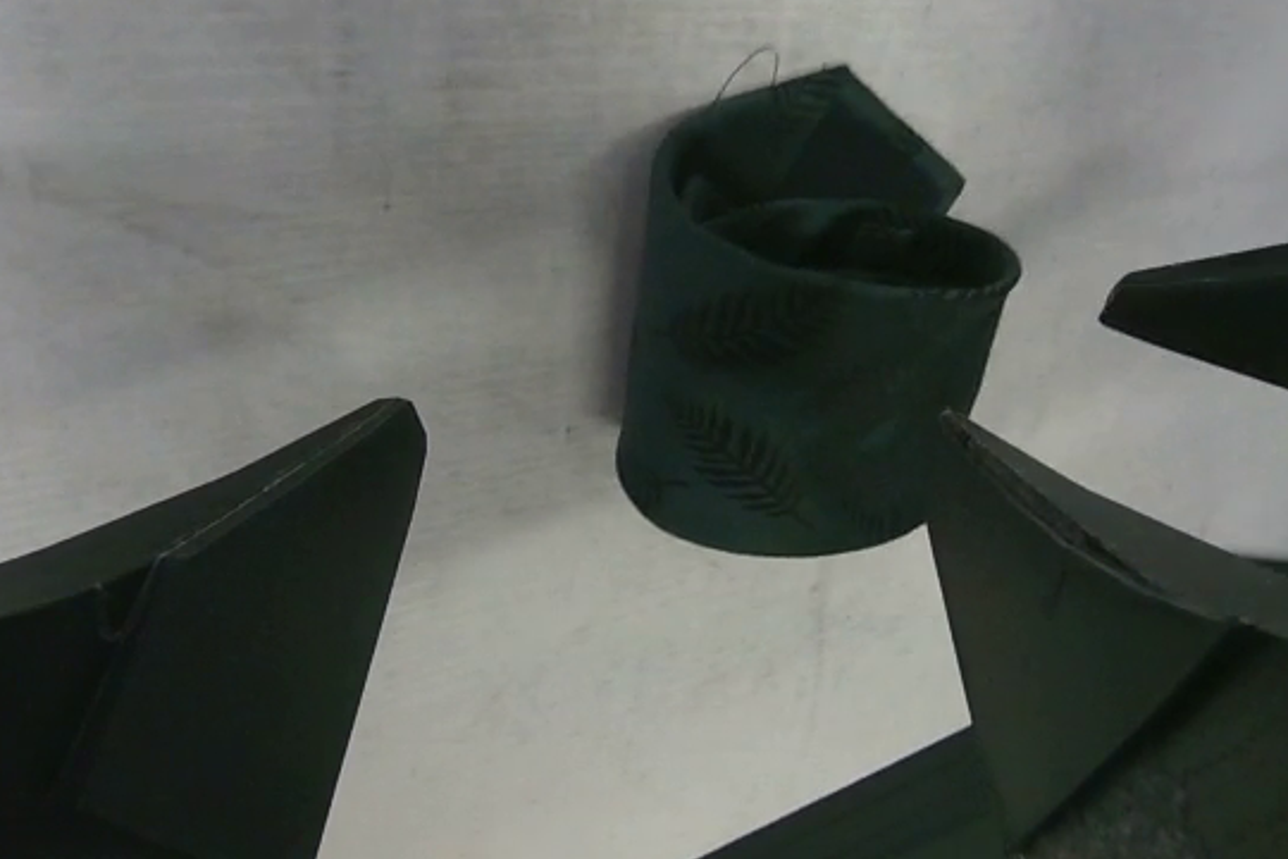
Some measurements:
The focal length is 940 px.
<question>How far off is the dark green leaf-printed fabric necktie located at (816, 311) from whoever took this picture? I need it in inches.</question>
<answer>6.9 in.</answer>
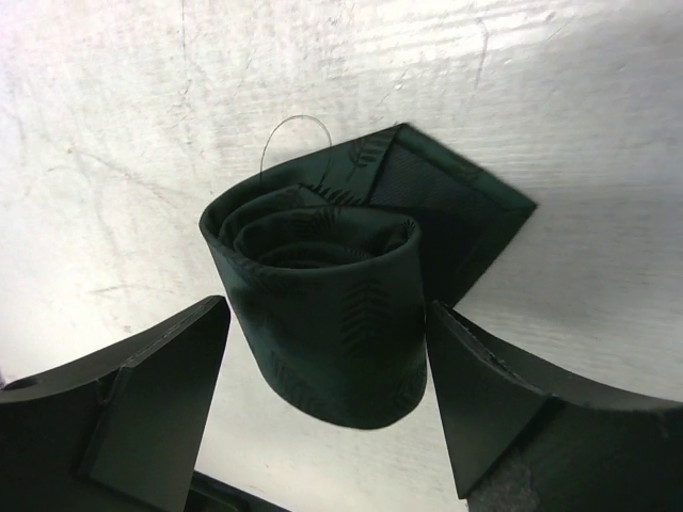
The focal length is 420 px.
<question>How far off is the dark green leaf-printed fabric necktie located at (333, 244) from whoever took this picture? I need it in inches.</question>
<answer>6.7 in.</answer>
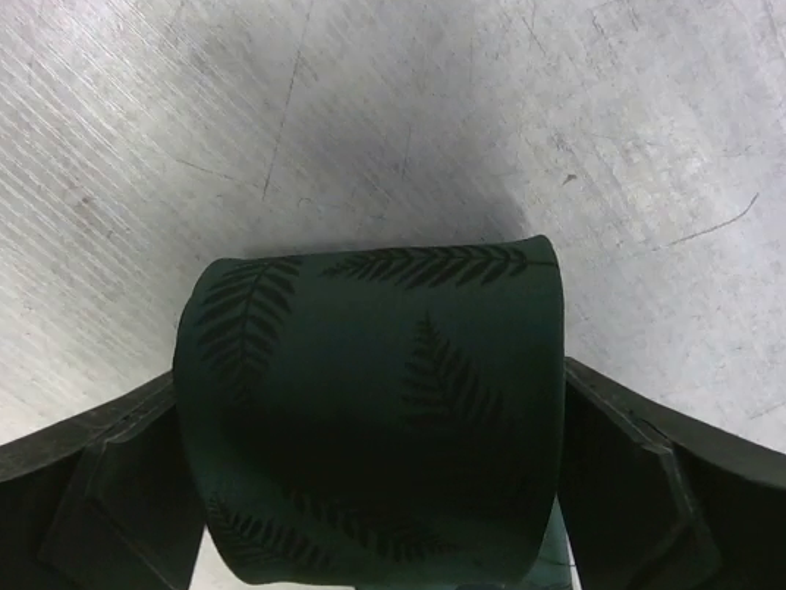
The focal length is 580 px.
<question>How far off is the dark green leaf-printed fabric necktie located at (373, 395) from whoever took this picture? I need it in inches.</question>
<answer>3.8 in.</answer>
